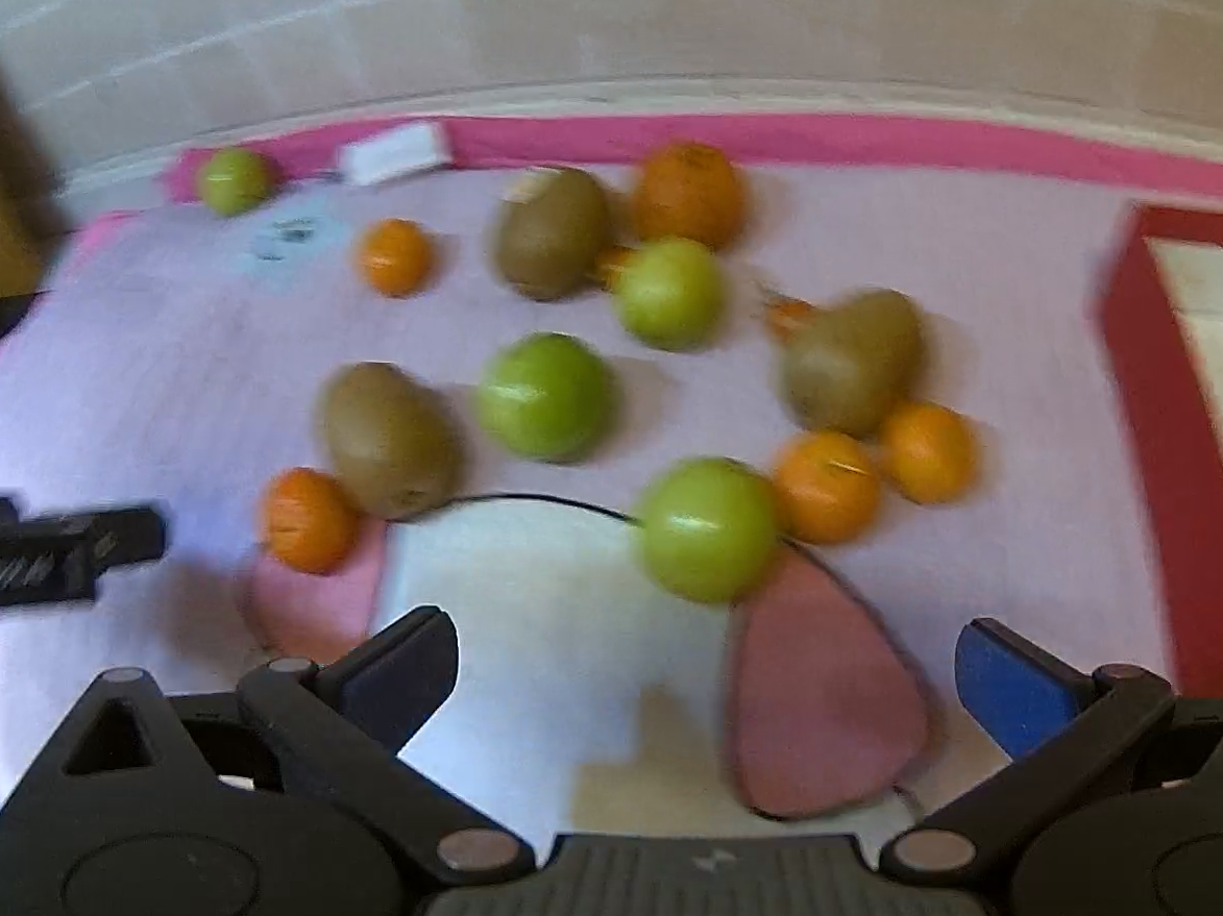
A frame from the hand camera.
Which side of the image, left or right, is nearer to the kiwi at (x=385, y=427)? left
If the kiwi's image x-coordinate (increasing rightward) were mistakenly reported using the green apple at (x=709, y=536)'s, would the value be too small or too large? too large
